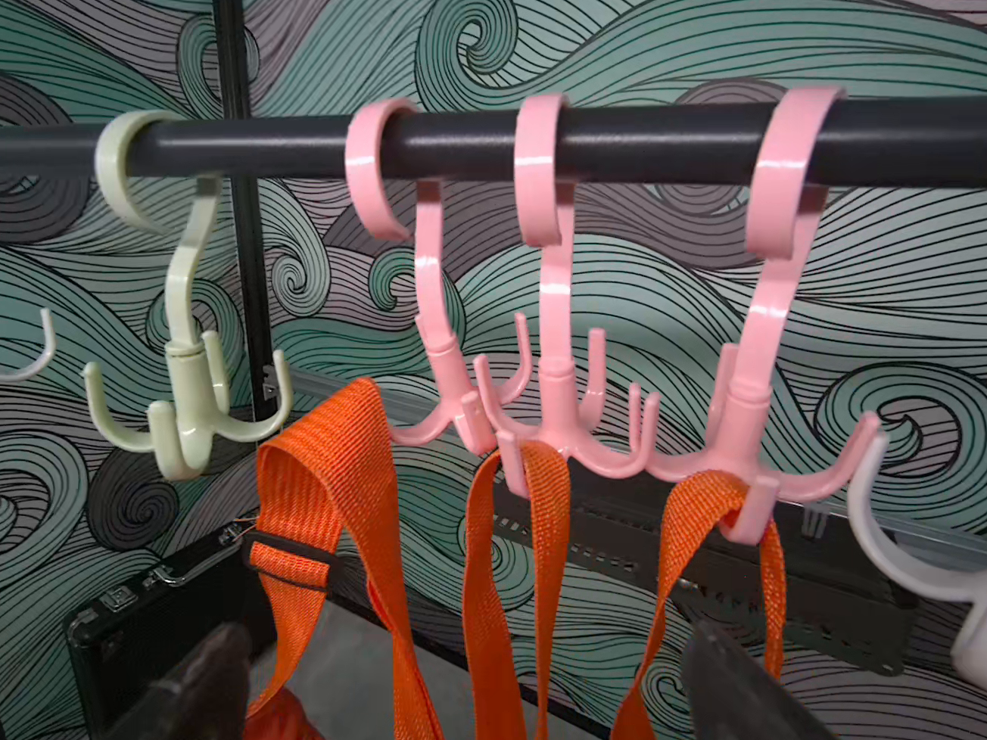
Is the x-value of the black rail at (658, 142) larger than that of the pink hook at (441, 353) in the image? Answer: yes
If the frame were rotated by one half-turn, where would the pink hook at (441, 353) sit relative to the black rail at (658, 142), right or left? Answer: right
